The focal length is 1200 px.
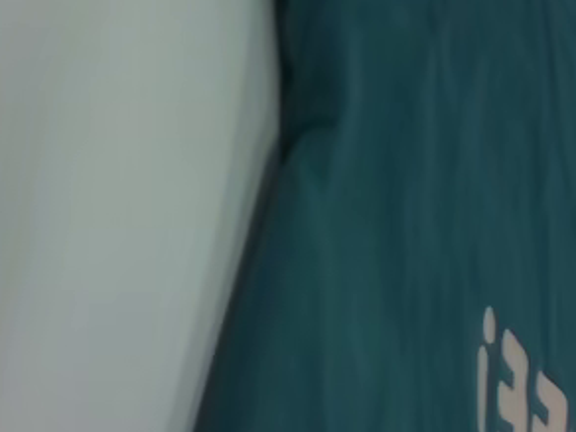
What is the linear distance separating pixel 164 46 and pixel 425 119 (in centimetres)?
14.2

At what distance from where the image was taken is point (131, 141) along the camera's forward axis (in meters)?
0.255

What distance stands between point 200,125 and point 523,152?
25.1 cm

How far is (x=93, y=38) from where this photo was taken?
0.248 m

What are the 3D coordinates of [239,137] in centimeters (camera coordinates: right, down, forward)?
(-1.2, -2.0, 29.8)

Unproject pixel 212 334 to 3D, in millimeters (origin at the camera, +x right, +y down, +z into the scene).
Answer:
(-17, 27, 273)

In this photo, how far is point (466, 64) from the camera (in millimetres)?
456

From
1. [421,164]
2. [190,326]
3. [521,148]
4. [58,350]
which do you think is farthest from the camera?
[521,148]

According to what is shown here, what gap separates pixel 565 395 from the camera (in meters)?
0.506

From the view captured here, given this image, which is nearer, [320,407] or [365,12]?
[320,407]

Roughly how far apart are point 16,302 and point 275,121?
0.394 feet

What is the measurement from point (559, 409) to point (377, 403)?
0.606 feet

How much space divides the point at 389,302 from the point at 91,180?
0.136m

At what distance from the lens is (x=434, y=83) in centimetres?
41.5

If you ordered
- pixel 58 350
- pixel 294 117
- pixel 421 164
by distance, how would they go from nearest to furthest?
pixel 58 350, pixel 294 117, pixel 421 164

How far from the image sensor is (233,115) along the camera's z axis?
0.297m

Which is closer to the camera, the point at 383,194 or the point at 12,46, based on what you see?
the point at 12,46

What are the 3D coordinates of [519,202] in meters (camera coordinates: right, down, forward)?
(0.092, -0.006, 0.490)

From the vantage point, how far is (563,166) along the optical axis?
554 millimetres

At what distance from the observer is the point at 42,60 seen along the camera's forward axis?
9.11 inches

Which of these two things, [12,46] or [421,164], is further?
[421,164]

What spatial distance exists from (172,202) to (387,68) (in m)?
0.115

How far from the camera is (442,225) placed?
40.2 centimetres
